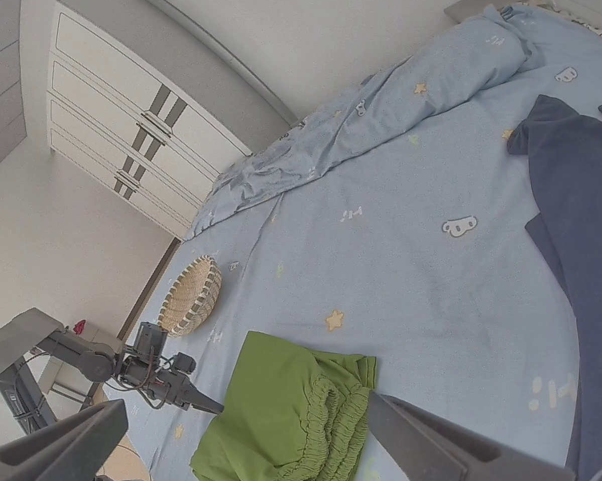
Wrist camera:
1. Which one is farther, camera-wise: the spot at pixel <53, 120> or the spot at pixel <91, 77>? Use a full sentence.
Of the spot at pixel <53, 120> and the spot at pixel <91, 77>, the more distant from the viewpoint is the spot at pixel <53, 120>.
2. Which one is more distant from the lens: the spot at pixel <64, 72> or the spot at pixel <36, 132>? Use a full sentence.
Out of the spot at pixel <64, 72> and the spot at pixel <36, 132>, the one further from the camera is the spot at pixel <36, 132>.
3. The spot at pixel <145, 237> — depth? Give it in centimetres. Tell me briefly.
The depth of the spot at pixel <145, 237> is 339 cm.
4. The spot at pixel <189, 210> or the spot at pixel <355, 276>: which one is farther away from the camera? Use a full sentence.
Between the spot at pixel <189, 210> and the spot at pixel <355, 276>, the greater distance from the camera belongs to the spot at pixel <189, 210>.
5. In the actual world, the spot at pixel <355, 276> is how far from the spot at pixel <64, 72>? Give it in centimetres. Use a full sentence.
The vector from the spot at pixel <355, 276> to the spot at pixel <64, 72> has a length of 214 cm.
